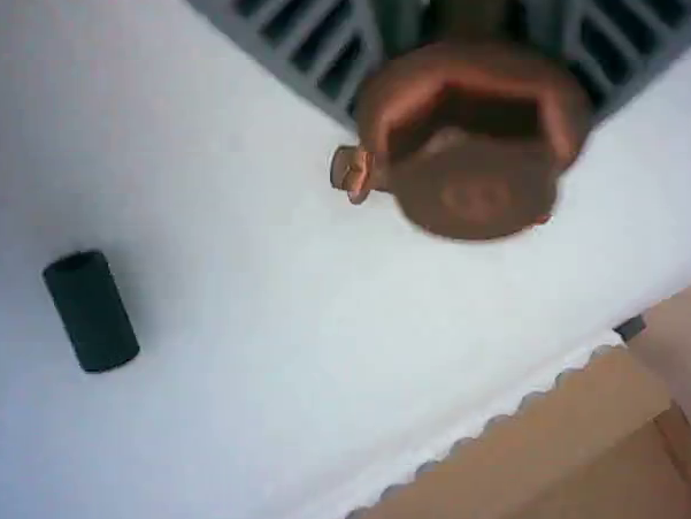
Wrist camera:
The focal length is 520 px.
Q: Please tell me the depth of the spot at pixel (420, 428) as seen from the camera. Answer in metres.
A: 0.313 m
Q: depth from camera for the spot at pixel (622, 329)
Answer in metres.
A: 0.307 m
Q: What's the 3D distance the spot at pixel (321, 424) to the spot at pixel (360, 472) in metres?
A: 0.038 m
